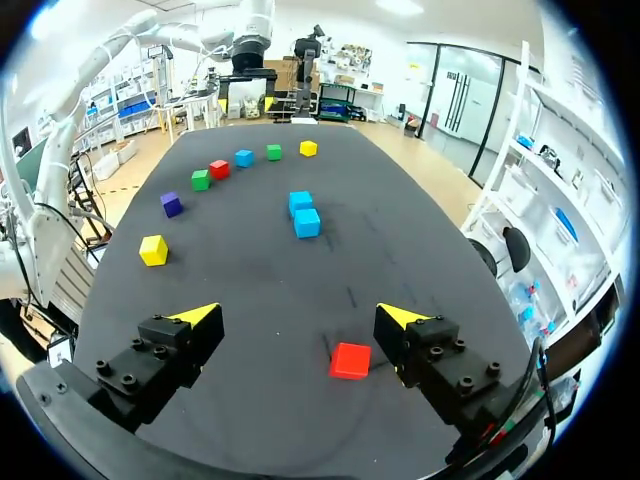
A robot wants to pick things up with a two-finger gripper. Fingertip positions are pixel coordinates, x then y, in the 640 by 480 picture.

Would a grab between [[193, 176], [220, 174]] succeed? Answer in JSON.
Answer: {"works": false, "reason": "misses"}

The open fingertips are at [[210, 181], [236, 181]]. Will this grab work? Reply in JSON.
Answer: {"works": false, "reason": "finger_hits_object"}

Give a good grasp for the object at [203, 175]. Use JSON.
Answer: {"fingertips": [[184, 188], [218, 180]]}

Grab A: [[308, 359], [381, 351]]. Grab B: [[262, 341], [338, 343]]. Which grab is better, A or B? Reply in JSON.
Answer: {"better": "A", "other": "finger_hits_object"}

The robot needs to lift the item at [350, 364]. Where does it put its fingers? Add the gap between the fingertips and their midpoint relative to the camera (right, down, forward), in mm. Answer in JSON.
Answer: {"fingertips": [[320, 360], [371, 367]], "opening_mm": 53, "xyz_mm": [39, 128, 175]}

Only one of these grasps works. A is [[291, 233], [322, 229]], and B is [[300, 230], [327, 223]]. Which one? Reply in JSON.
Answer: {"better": "A", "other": "finger_hits_object"}

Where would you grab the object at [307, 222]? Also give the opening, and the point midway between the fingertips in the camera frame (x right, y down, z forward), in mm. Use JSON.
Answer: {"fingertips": [[288, 229], [322, 226]], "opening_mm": 52, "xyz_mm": [-1, -8, 311]}

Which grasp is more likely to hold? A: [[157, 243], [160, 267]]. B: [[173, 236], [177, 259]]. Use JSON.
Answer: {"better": "A", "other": "slips"}

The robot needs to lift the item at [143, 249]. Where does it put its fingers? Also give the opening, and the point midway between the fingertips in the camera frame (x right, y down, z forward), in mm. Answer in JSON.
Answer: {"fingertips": [[145, 272], [166, 239]], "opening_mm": 64, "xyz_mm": [-212, 31, 243]}

